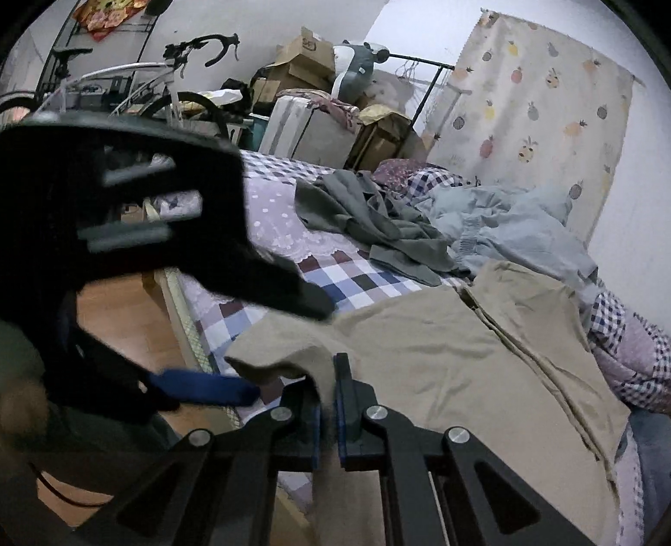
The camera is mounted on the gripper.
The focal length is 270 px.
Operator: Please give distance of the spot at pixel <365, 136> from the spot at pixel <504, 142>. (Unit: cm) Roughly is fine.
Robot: ~83 cm
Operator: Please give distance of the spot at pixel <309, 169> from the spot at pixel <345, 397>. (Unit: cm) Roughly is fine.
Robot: ~80 cm
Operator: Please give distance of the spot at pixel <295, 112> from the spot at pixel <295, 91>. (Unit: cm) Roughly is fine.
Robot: ~22 cm
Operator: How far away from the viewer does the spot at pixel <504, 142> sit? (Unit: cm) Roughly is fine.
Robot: ~118 cm
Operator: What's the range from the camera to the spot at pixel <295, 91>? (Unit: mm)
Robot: ~1210 mm
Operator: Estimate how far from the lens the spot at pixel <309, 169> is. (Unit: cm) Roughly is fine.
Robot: ~79 cm
